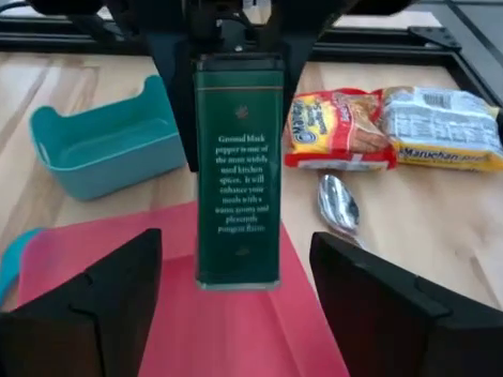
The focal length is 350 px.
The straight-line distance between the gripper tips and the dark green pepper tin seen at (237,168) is 2.7 centimeters.
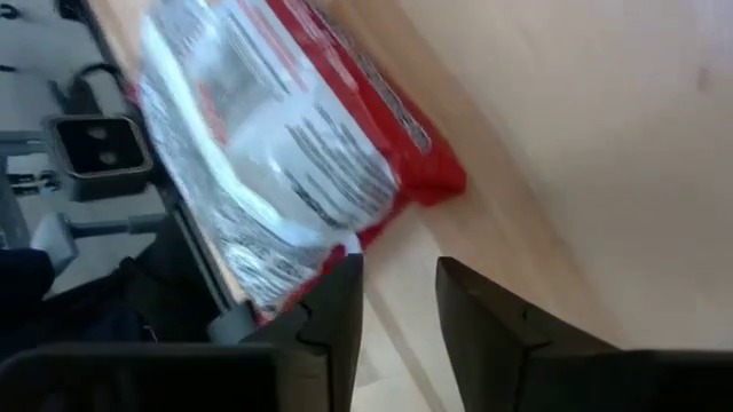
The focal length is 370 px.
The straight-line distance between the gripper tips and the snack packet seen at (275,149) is 5.4 centimeters.
